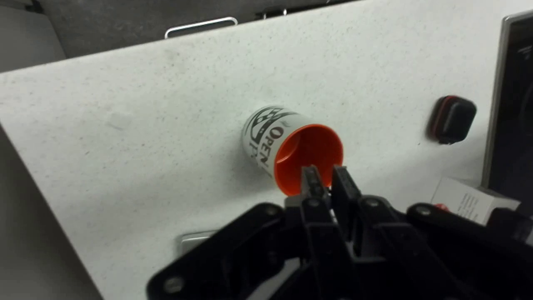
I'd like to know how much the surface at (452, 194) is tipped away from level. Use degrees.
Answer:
82°
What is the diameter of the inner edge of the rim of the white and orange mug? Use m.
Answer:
0.073 m
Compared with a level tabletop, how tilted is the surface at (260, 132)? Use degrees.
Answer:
90°
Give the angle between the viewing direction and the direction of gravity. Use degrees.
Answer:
31°
